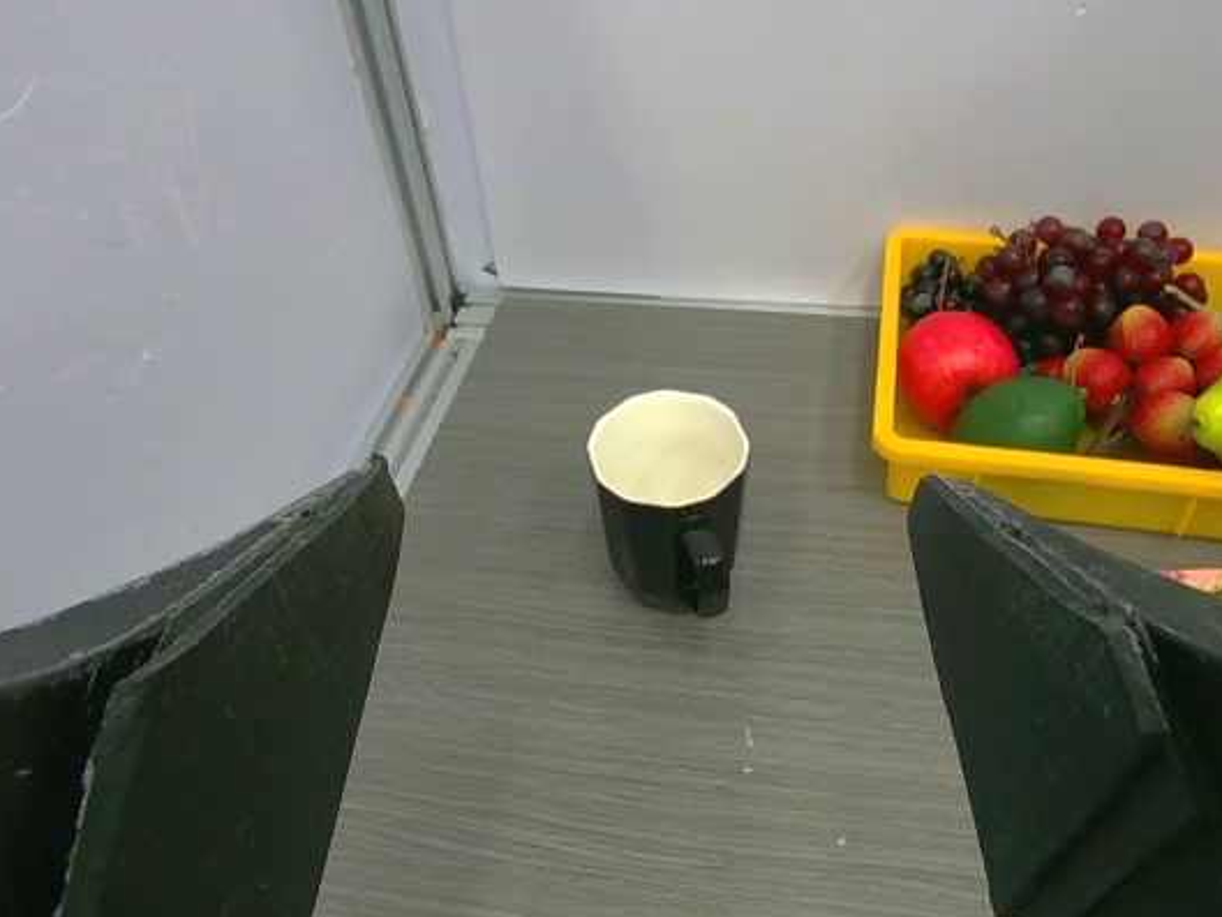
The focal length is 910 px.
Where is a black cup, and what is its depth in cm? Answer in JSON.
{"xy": [666, 453], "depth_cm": 50.6}
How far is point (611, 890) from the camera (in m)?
0.41
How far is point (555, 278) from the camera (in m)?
0.78
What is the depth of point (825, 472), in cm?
59.9
